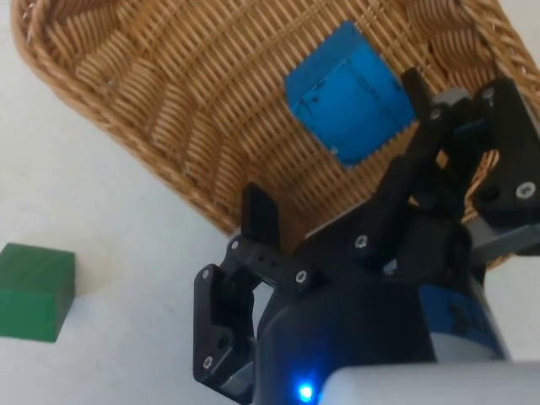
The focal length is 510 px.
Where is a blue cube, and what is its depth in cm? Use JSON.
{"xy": [349, 93], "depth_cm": 26.0}
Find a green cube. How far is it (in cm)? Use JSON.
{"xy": [36, 291], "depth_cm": 35.6}
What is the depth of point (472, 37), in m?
0.266
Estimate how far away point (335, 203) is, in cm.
35.3
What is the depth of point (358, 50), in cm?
24.8
